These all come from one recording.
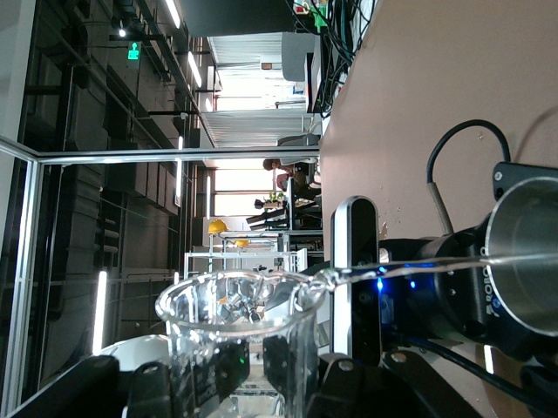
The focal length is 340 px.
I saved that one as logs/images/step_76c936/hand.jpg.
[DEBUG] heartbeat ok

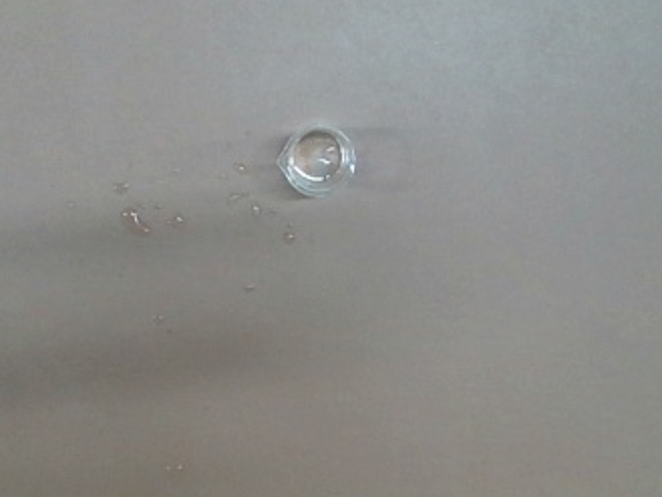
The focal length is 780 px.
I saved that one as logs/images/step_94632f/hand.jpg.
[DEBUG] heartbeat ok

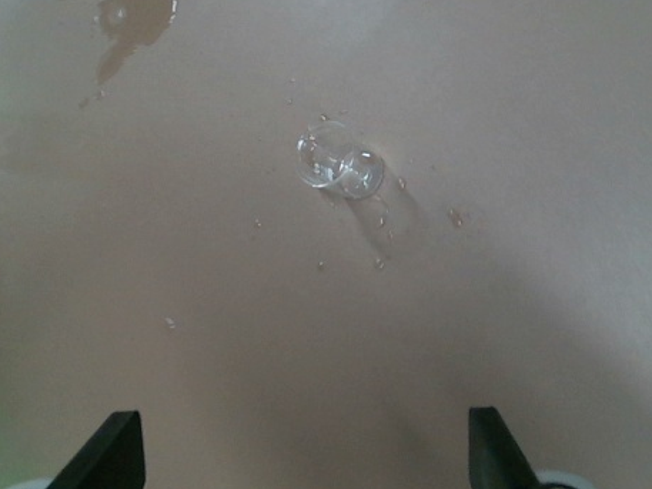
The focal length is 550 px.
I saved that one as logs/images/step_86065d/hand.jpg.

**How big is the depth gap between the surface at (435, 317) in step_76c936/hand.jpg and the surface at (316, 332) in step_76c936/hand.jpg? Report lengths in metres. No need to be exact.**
0.08 metres

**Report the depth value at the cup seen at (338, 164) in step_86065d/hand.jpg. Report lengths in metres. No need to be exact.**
0.46 metres

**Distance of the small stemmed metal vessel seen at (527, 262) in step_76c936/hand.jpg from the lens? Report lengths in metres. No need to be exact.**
0.14 metres

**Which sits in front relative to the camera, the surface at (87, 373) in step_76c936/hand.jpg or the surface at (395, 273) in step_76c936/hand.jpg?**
the surface at (87, 373) in step_76c936/hand.jpg

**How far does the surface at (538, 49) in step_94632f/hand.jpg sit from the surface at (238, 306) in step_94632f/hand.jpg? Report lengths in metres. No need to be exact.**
0.30 metres

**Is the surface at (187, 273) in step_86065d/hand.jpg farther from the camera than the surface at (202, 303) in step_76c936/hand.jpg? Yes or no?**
yes

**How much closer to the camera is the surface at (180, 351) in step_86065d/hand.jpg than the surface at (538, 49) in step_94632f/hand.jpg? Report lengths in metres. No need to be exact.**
0.08 metres

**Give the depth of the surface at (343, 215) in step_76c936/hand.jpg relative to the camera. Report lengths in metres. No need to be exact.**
0.20 metres

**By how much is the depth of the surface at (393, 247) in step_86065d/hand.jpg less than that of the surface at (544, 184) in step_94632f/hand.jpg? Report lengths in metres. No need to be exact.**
0.19 metres

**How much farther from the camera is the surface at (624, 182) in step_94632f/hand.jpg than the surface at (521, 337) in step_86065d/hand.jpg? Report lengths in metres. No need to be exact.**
0.24 metres

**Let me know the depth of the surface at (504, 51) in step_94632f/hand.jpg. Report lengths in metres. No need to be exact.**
0.60 metres

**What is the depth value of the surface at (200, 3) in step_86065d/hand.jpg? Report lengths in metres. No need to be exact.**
0.57 metres

